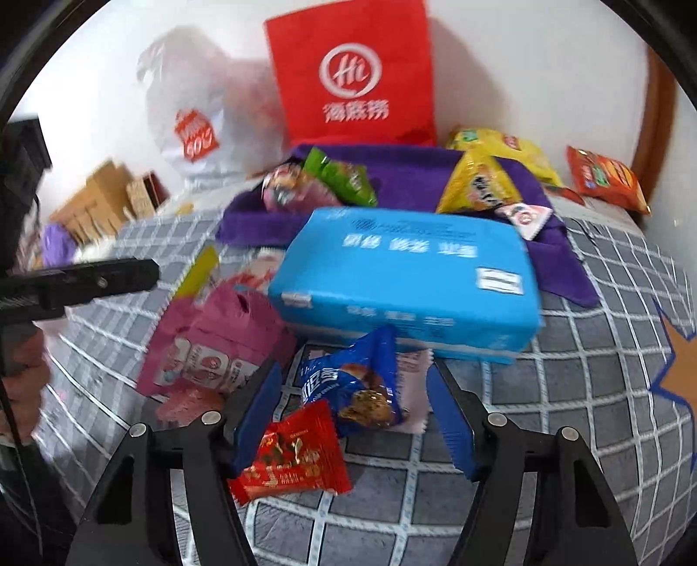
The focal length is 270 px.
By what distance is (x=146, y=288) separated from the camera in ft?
0.389

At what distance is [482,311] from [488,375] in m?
0.058

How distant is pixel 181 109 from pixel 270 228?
1.035ft

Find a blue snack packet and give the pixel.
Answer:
(357, 383)

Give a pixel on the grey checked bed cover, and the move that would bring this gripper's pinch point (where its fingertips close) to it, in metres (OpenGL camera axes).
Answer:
(566, 392), offset (0.143, -0.029, -0.003)

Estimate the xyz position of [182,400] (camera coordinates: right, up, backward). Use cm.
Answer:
(-11.2, -6.7, -13.9)

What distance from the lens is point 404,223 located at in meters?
0.165

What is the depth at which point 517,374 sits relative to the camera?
5.86 inches

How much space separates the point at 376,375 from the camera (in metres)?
0.122

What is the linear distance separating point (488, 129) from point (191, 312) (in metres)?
0.476

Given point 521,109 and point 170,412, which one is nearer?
point 170,412

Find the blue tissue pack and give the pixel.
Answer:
[405,279]

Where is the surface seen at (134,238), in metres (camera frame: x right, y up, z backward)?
(-0.358, 0.094, -0.322)

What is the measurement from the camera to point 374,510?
0.106 meters

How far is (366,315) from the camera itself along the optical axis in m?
0.142

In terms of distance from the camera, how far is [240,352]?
0.133 m

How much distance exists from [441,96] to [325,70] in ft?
0.664

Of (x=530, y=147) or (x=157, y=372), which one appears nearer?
(x=157, y=372)

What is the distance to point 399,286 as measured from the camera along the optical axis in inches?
5.37

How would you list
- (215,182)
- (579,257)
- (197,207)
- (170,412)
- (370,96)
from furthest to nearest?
(215,182), (197,207), (370,96), (579,257), (170,412)
